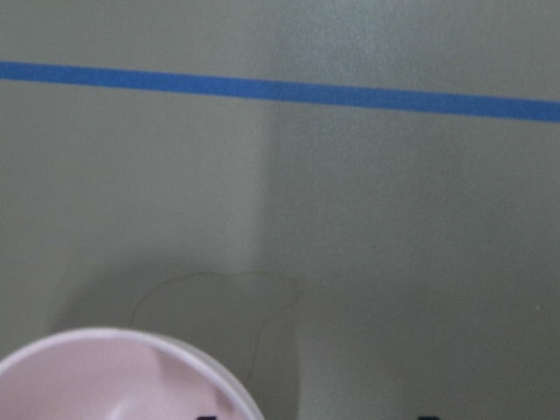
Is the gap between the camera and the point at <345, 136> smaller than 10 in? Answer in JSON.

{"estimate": true}

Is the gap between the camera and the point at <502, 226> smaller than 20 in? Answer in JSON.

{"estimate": true}

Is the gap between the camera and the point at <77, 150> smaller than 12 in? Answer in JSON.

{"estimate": true}

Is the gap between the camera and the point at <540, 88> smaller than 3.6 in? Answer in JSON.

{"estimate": false}

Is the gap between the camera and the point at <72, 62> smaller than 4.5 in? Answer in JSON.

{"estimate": false}

